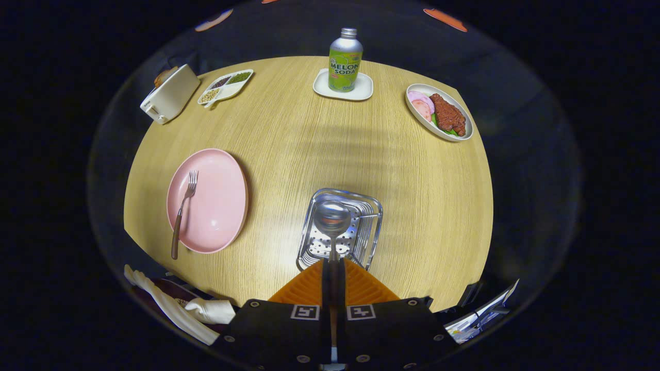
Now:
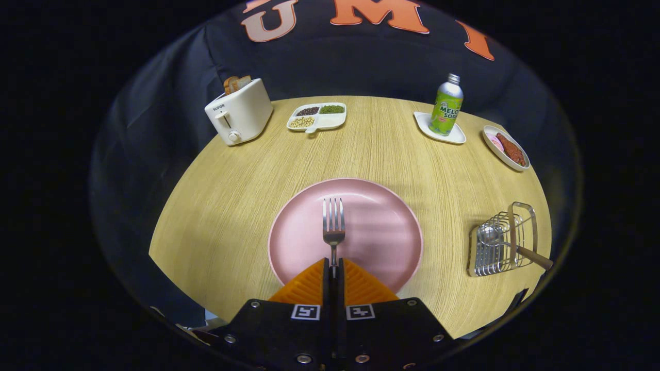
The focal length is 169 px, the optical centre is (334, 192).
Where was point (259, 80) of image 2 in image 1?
[184, 66]
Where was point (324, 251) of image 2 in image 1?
[196, 208]
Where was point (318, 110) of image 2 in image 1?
[228, 80]
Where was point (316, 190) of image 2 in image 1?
[192, 160]
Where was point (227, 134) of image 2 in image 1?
[157, 118]
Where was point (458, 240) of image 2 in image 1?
[300, 209]
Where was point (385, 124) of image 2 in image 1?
[280, 85]
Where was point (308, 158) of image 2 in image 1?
[202, 130]
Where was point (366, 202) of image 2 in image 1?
[224, 168]
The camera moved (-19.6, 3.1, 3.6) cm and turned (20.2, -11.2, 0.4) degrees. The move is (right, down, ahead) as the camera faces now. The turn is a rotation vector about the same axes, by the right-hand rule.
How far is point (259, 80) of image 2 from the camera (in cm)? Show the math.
Match in image 1: (184, 66)
Lens distortion: too large to triangulate
Estimated depth ≈ 36.6 cm
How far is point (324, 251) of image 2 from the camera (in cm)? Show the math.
Match in image 1: (196, 208)
Lens distortion: too large to triangulate
Estimated depth ≈ 22.1 cm
